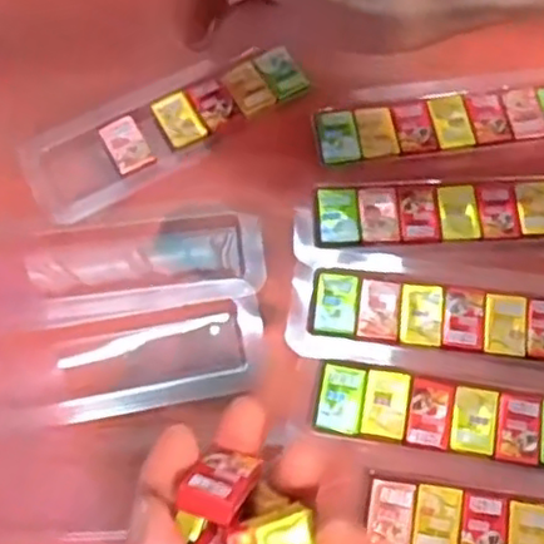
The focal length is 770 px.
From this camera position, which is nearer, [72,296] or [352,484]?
[352,484]

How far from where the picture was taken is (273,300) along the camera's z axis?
1.018 feet

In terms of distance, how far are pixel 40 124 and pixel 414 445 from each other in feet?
0.706

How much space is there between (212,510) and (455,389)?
120 millimetres

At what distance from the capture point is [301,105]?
0.349 metres

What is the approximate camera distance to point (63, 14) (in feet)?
1.250

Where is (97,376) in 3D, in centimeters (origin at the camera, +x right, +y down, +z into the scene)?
(-6.8, 4.1, 30.5)

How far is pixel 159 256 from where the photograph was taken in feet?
1.059

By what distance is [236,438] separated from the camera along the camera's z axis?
23.3 cm

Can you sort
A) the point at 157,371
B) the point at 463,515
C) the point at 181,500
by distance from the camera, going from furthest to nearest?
1. the point at 157,371
2. the point at 463,515
3. the point at 181,500

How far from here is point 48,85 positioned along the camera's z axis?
365 millimetres

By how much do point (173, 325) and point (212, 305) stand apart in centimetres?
1.7

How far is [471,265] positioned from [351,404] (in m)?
0.077

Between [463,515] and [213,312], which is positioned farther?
[213,312]

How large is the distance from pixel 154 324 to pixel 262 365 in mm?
47

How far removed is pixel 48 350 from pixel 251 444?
11.4 centimetres

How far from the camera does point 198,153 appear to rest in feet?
1.110

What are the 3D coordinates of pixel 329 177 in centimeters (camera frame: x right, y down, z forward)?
(2.5, -4.1, 33.2)

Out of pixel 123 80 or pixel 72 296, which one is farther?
pixel 123 80

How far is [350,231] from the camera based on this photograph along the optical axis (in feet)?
1.051

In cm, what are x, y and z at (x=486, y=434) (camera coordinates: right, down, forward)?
(8.1, 6.1, 28.3)

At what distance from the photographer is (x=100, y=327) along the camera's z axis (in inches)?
12.32

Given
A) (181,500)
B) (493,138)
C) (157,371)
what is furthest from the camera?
(493,138)
